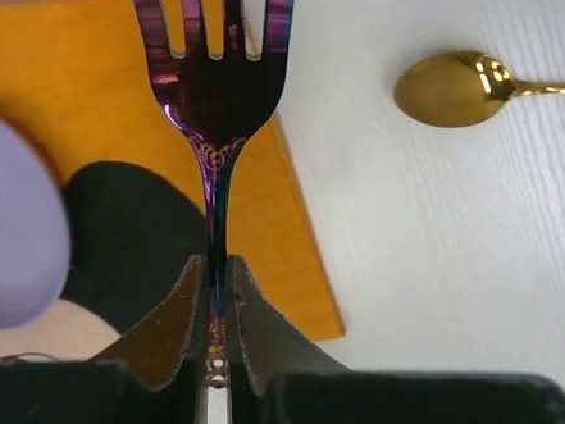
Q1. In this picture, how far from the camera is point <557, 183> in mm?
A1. 307 mm

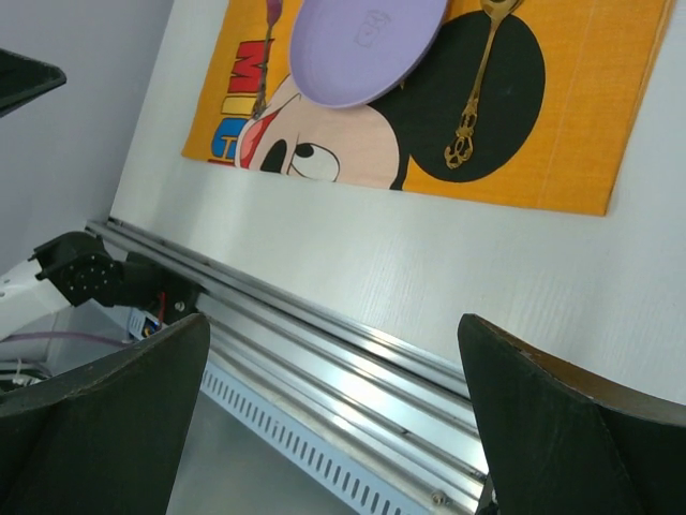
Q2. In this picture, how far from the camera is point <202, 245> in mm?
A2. 579 mm

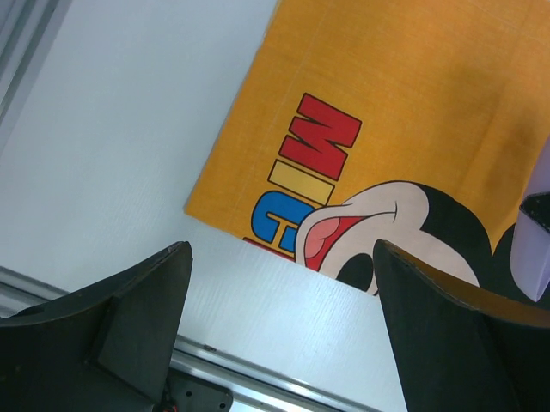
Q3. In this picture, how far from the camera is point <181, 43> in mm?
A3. 353 mm

